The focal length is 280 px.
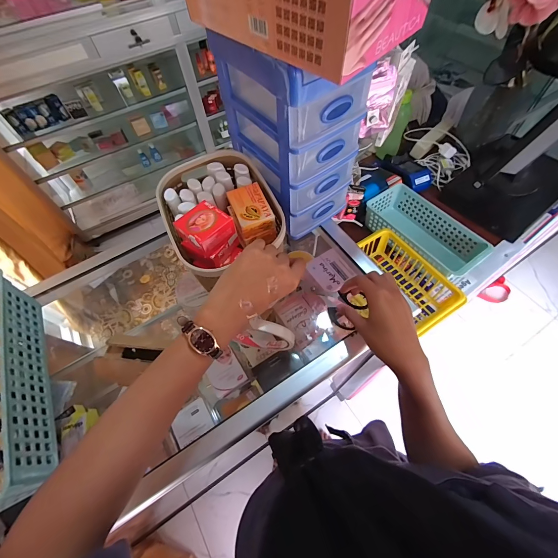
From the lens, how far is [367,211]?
29.95 inches

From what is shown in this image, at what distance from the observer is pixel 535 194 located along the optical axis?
0.761 metres

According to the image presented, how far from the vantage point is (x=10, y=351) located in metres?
0.352

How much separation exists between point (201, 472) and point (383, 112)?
1455 mm

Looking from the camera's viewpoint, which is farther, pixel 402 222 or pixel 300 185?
pixel 402 222

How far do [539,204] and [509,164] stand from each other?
22.0 cm

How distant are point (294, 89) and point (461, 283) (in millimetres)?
631

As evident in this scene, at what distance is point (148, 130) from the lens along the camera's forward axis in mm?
1543

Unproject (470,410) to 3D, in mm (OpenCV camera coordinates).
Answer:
(940, 644, 1374)

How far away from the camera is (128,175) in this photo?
1.741 metres

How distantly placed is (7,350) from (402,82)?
673 millimetres

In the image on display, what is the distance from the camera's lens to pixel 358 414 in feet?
4.179

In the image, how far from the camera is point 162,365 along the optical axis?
25.8 cm

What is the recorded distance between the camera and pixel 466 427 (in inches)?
53.52

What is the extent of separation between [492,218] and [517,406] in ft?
3.379

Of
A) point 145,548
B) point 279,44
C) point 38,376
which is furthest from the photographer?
point 145,548

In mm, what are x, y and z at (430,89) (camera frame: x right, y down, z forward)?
(824, -1031, 1523)

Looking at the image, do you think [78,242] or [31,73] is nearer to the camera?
[31,73]

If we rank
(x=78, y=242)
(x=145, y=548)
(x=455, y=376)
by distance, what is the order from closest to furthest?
(x=145, y=548)
(x=455, y=376)
(x=78, y=242)

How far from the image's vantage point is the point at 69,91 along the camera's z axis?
51.19 inches

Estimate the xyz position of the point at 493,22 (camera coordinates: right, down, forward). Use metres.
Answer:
(0.528, -0.633, 0.691)

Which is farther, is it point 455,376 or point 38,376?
point 455,376

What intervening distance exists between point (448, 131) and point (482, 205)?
0.330m
